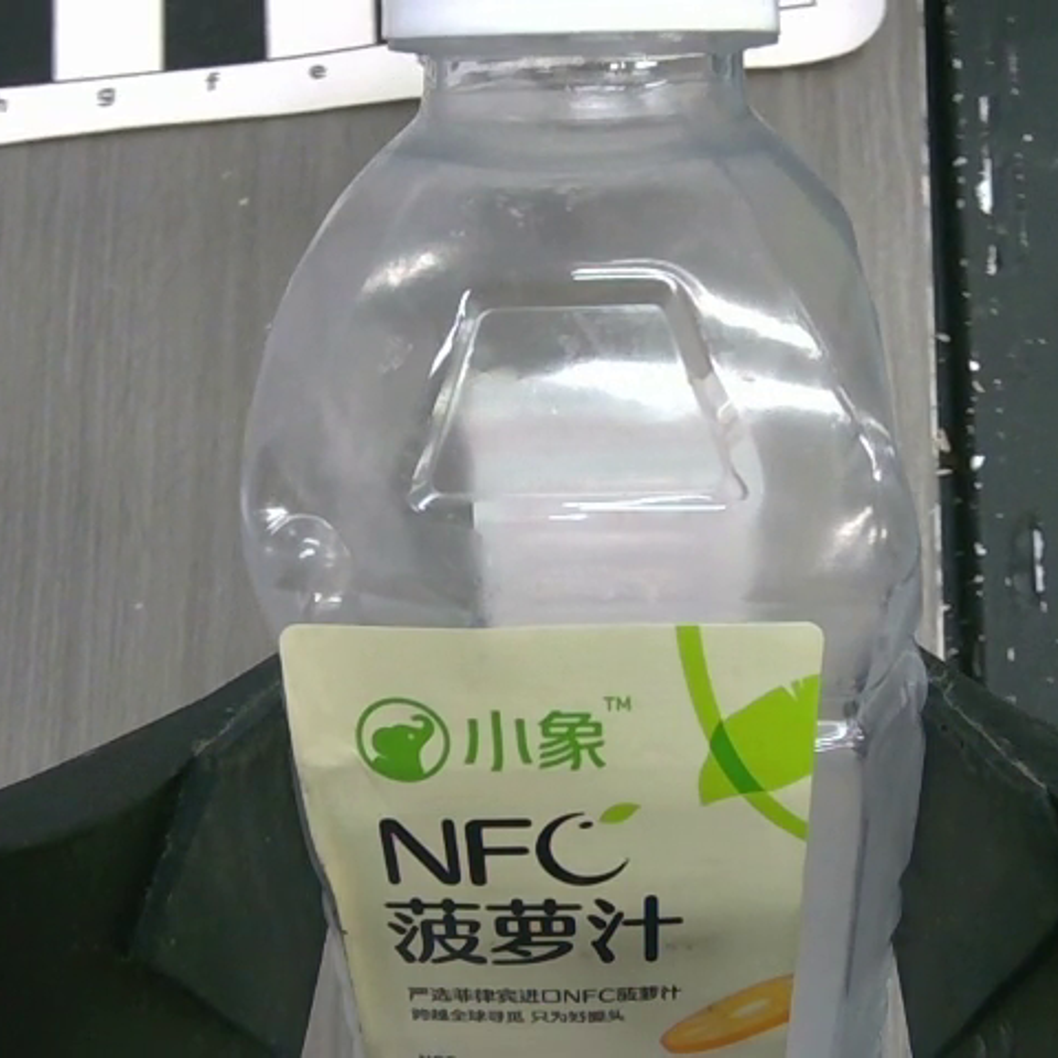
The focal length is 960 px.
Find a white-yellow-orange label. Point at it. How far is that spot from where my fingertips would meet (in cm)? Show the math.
Where the fingertips would meet: pixel (603, 648), depth: about 14.9 cm
White-yellow-orange label: pixel (556, 772), depth: about 9.0 cm
Ahead = object depth - fingertip depth = 9.0 - 14.9 = -5.9 cm
Right of the fingertips: about -0.3 cm
Down from the fingertips: about 0.5 cm
Straight-line distance = sqrt(ahead^2 + right^2 + down^2) = sqrt((-5.9)^2 + (-0.3)^2 + 0.5^2) = 5.9 cm
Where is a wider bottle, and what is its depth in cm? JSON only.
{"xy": [580, 512], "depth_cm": 8.3}
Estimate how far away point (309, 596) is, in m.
0.089
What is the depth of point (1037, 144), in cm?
31.1
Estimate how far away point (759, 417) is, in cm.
8.3
